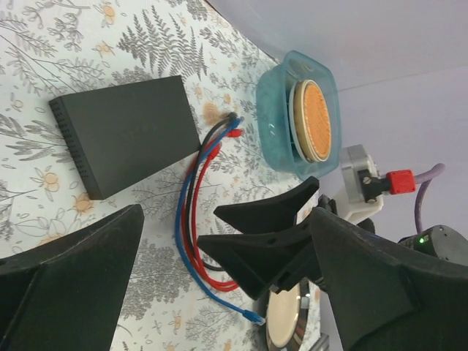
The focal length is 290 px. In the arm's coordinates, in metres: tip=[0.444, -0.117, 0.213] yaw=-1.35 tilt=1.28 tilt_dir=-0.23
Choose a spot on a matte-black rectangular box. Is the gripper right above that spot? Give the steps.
Matte-black rectangular box: at (126, 131)
Going straight down, the gripper lands at: (51, 216)
Gap right in the image ~ 0.049 m
Gap up in the image ~ 0.087 m
Image right, in the arm's axes = (cos(yaw), sin(yaw)) = (cos(-1.35), sin(-1.35)) = (0.219, -0.976)
Image up, in the arm's axes = (-sin(yaw), cos(yaw)) = (0.976, 0.219)
Move = gap right * image right + gap up * image up = 0.049 * (0.219, -0.976) + 0.087 * (0.976, 0.219) = (0.096, -0.029) m
New position = tip + move = (0.444, -0.117) + (0.096, -0.029) = (0.540, -0.146) m
Length of the move = sqrt(0.096**2 + (-0.029)**2) = 0.100 m
Lined up (within 0.02 m)? 0.100 >= 0.02, so no
